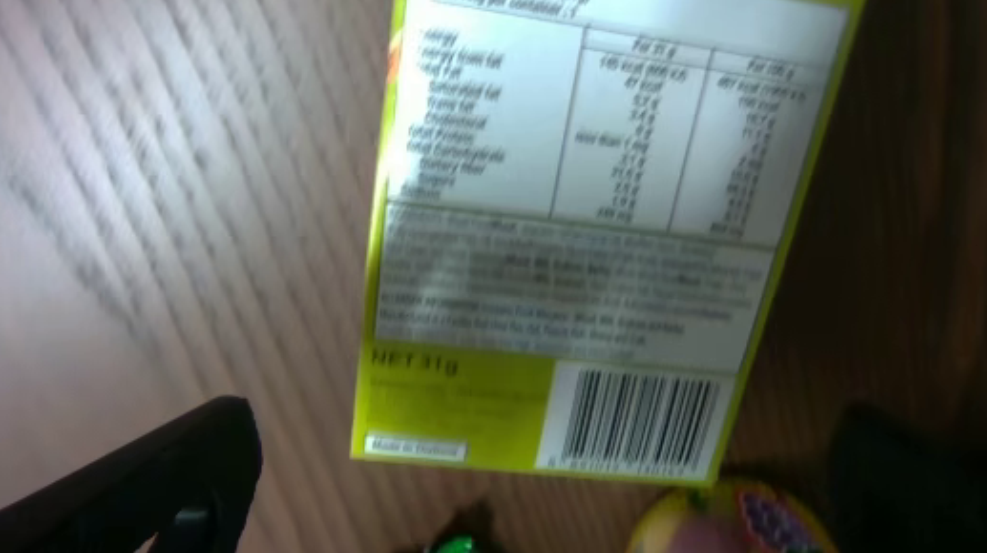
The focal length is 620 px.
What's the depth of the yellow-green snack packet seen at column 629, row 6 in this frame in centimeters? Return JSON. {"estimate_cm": 10.1}
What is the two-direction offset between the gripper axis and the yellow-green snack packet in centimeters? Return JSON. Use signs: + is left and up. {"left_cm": -1.6, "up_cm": 5.8}
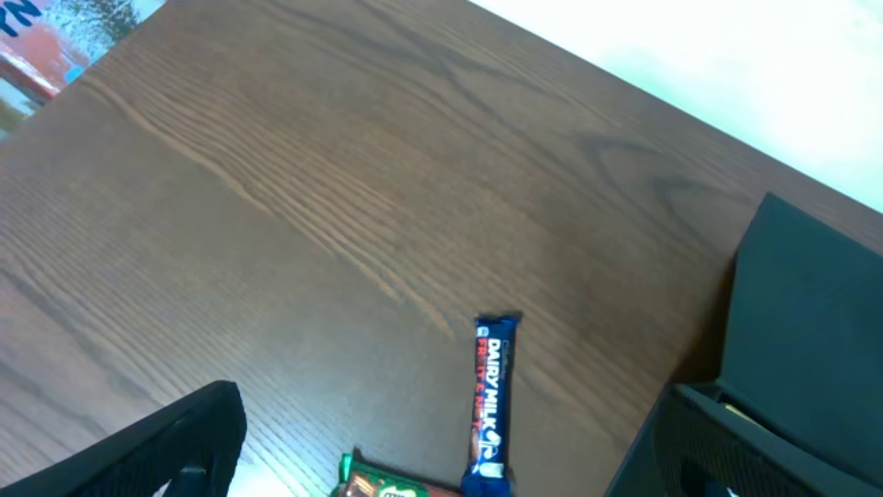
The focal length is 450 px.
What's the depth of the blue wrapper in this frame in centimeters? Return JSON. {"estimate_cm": 35.3}
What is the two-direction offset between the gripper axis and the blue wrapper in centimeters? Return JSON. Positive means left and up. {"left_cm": -3.3, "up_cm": -24.7}
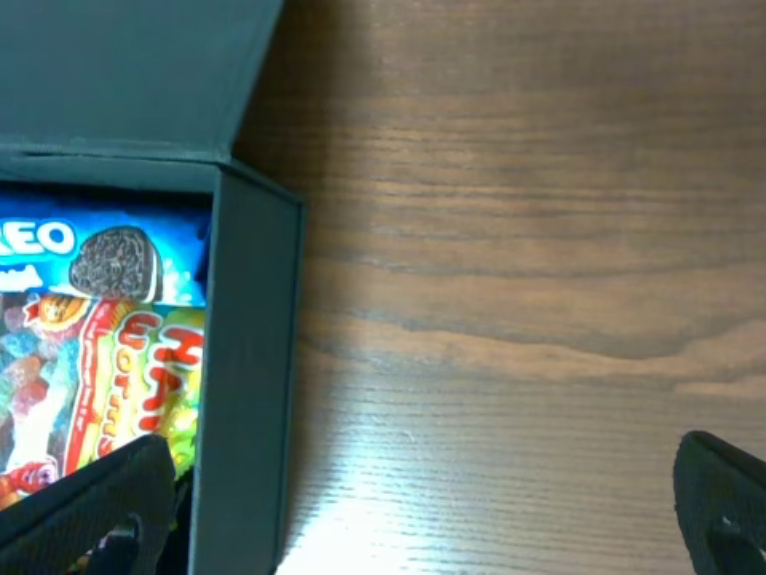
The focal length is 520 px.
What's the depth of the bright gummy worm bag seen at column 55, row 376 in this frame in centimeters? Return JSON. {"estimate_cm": 23.2}
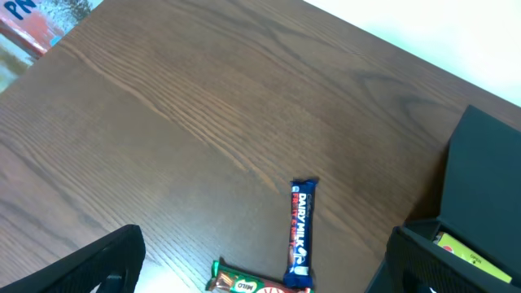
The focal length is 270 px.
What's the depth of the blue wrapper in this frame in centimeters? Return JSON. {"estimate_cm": 35.2}
